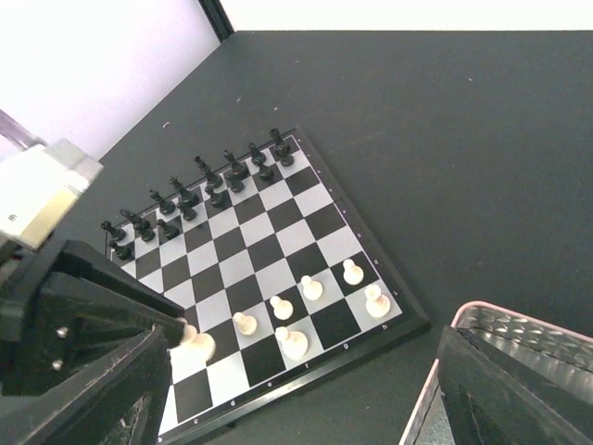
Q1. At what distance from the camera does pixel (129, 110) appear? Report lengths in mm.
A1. 699

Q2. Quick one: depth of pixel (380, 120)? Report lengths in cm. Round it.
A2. 42

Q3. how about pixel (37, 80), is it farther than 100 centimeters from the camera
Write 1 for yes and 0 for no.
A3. 0

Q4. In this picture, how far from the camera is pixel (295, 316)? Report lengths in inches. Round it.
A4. 12

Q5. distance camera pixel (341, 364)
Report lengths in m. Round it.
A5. 0.26

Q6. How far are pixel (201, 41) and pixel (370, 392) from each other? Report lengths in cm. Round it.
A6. 76

